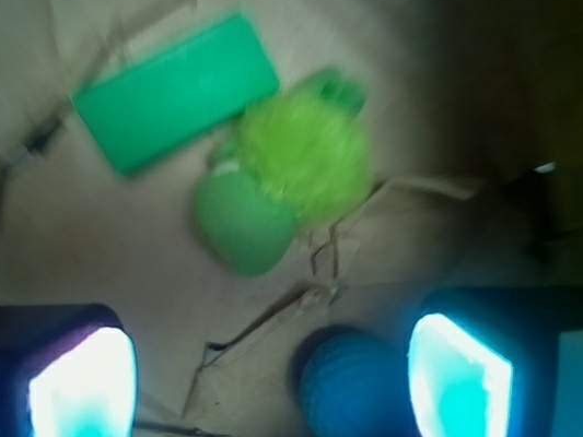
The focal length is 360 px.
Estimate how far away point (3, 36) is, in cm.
11.2
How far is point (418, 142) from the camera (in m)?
0.140
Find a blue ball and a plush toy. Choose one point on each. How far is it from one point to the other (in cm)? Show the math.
Blue ball: pixel (356, 403), depth: about 11.2 cm
Plush toy: pixel (290, 170), depth: about 10.3 cm
Difference in the image plane: about 7.7 cm
Depth difference = 11.2 - 10.3 = 0.9 cm
Distance = sqrt(difference in the image plane^2 + depth difference^2) = sqrt(7.7^2 + 0.9^2) = 7.8 cm
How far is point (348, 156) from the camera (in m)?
0.105
